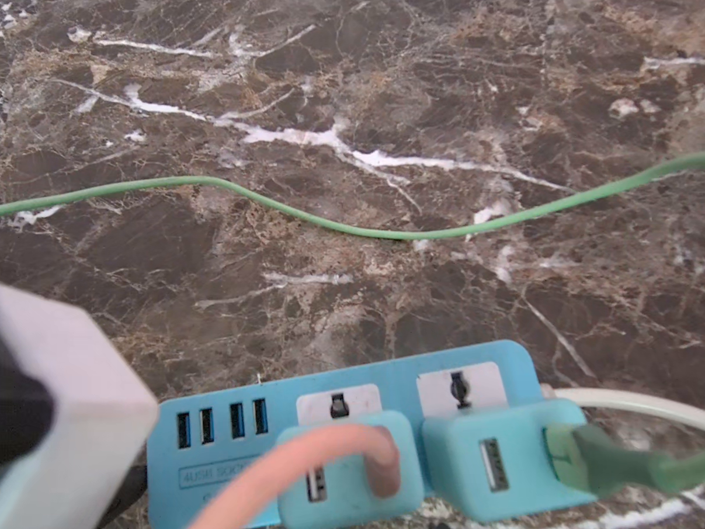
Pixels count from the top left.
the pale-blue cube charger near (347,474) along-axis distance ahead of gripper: 0.011 m
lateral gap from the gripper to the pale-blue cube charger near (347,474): 0.005 m right
